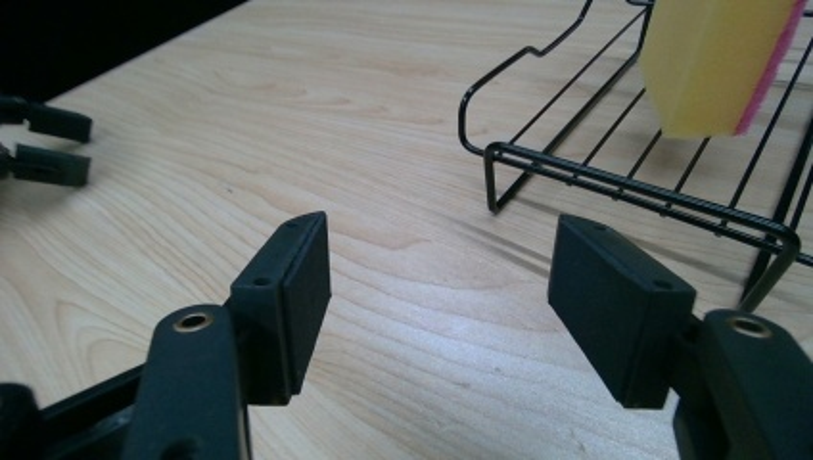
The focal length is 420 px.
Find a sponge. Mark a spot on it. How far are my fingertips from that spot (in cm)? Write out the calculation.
Where the fingertips would meet: at (438, 254), depth ≈ 11.2 cm
Sponge: at (718, 41), depth ≈ 14.4 cm
Forward = object depth − fingertip depth = 14.4 − 11.2 = 3.2 cm
Right of the fingertips ≈ 10.0 cm
Down from the fingertips ≈ -7.2 cm
Distance = √(forward² + right² + down²) = √(3.2² + 10.0² + (-7.2)²) = 12.7 cm
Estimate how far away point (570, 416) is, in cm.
14.0
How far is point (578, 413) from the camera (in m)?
0.14
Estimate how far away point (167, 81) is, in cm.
42.7
